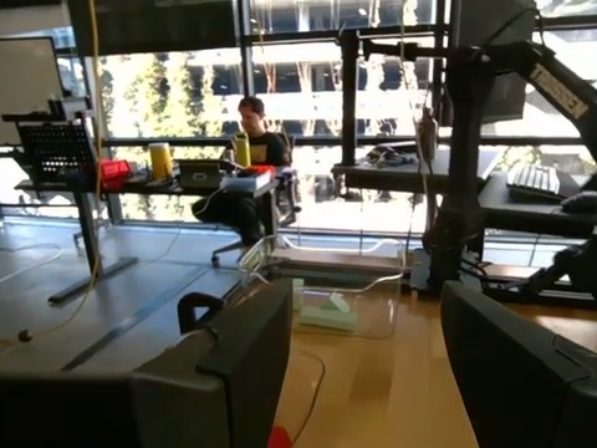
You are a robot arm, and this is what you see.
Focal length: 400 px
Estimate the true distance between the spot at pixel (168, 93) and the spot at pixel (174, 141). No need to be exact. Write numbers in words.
forty-one centimetres
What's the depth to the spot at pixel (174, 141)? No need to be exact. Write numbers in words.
three hundred sixty-eight centimetres
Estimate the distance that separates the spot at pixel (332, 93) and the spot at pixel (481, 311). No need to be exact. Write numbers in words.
three hundred forty centimetres
